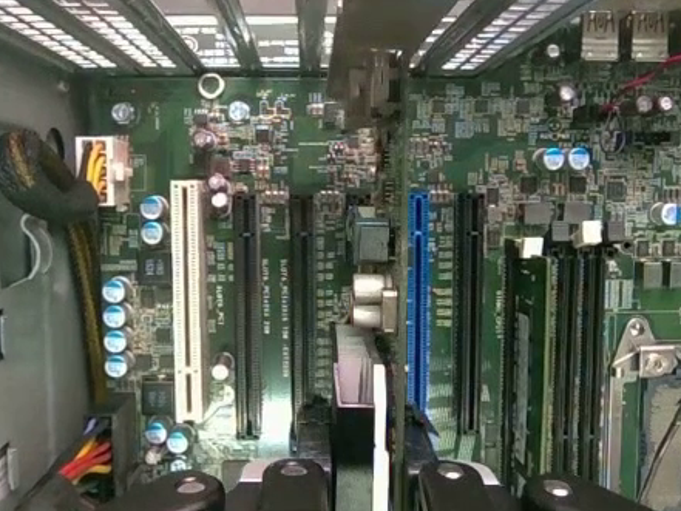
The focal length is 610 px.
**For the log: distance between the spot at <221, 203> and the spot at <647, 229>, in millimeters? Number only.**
161

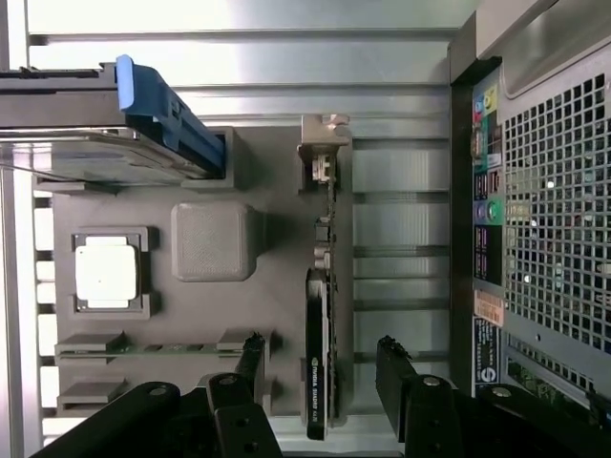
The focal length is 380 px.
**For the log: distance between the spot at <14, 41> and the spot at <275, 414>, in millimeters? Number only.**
338

